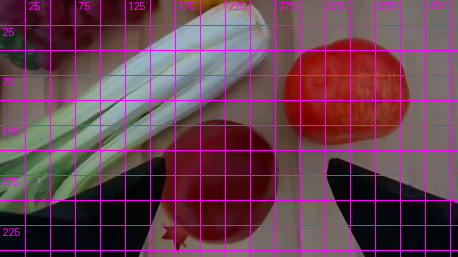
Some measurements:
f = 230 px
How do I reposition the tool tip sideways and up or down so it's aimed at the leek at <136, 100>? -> left 8.0 cm and up 1.8 cm
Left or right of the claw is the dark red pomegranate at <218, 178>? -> left
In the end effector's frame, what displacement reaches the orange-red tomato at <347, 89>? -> right 5.5 cm, up 3.3 cm and forward 3.3 cm
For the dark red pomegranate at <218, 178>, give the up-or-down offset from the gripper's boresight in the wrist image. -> down 2.1 cm
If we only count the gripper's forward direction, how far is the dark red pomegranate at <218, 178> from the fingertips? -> about 2.6 cm
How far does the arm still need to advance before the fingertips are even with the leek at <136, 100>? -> about 7.1 cm
